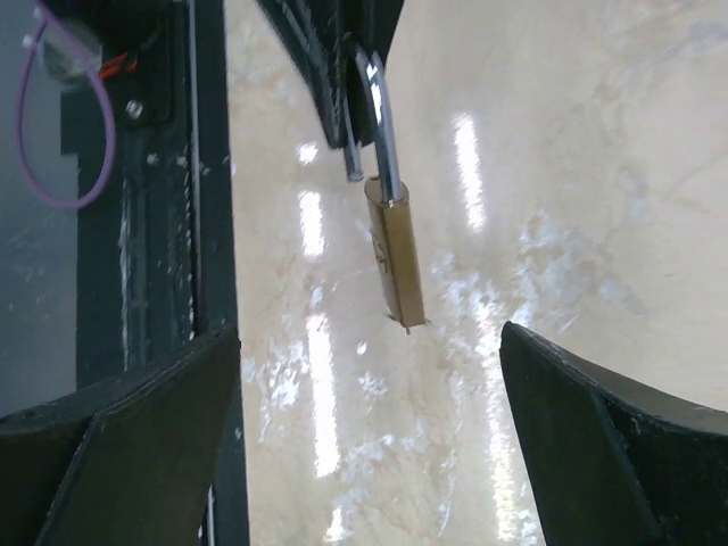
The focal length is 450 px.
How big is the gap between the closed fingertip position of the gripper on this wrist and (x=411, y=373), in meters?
0.230

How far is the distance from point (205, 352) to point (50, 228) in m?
0.403

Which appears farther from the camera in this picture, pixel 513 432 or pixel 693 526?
pixel 513 432

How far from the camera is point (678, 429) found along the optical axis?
0.063m

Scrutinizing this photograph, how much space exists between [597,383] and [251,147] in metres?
0.384

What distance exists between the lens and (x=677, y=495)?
2.49 inches

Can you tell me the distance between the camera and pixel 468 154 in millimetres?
386

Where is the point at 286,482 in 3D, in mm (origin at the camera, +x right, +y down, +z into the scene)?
(-72, 169, 370)

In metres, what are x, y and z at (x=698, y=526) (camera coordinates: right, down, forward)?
(0.046, 0.035, 0.062)

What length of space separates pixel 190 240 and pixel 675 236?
16.25 inches

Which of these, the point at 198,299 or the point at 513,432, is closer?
the point at 513,432

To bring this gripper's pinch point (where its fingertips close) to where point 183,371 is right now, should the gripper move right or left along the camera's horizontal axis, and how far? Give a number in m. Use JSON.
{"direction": "left", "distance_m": 0.043}

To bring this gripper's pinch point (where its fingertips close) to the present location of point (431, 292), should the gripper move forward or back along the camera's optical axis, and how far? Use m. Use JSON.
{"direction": "forward", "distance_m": 0.226}

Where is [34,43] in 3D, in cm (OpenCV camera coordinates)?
(-33.8, -23.6, 44.2)

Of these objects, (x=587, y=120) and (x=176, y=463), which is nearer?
(x=176, y=463)

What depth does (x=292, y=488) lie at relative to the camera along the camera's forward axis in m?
0.369

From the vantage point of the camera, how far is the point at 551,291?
1.192ft

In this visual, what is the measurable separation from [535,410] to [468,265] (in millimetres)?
263

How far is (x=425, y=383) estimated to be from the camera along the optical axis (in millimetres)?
366

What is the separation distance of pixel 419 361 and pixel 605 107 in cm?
26.7

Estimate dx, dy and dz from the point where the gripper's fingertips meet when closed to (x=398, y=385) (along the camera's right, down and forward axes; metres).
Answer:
(0.023, 0.069, 0.220)

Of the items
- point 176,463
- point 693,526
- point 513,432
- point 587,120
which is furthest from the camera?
point 587,120

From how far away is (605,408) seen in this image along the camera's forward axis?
0.082 m

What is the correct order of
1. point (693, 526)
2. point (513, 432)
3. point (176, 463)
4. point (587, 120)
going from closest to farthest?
point (693, 526) < point (176, 463) < point (513, 432) < point (587, 120)

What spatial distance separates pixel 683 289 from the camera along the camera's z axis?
351 millimetres

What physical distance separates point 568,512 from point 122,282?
411mm

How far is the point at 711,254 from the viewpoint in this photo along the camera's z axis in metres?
0.352
